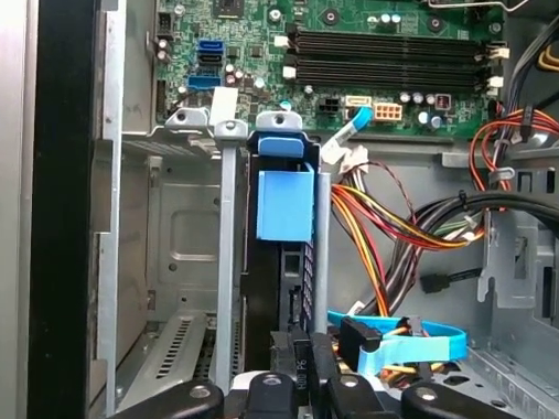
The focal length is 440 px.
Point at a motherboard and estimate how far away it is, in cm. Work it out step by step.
Location: (298, 10)
Endpoints: (157, 24), (502, 24)
Size in pixels = 502 - 157 = 345 px
Actual size: about 24.0 cm
Depth = focal length * actual size / size in pixels = 440 * 24.0 / 345 = 30.6 cm
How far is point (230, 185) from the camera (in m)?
0.164
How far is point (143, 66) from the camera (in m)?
0.270
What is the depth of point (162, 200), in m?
0.312
